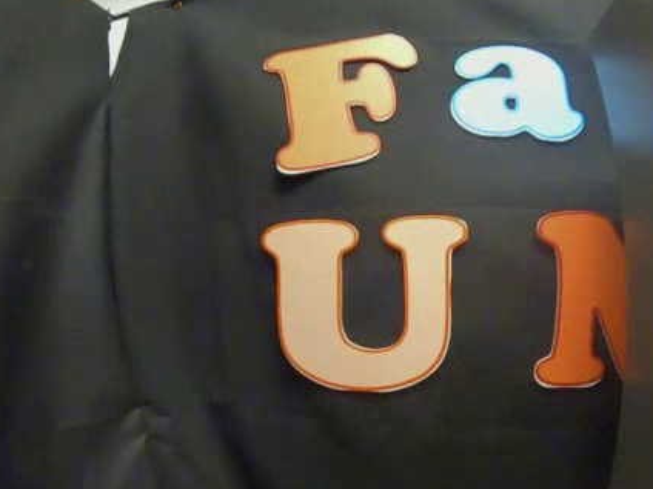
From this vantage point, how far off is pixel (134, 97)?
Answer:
Looks like 93 cm.
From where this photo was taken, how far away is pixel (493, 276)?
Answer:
About 74 cm from the camera.
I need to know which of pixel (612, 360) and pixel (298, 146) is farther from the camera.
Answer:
The farther one is pixel (298, 146).
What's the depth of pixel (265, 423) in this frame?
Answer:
It's about 79 cm away.
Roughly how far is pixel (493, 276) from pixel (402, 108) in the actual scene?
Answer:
Best guess: 37 cm.
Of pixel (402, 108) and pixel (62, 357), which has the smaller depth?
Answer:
Pixel (62, 357) is nearer.
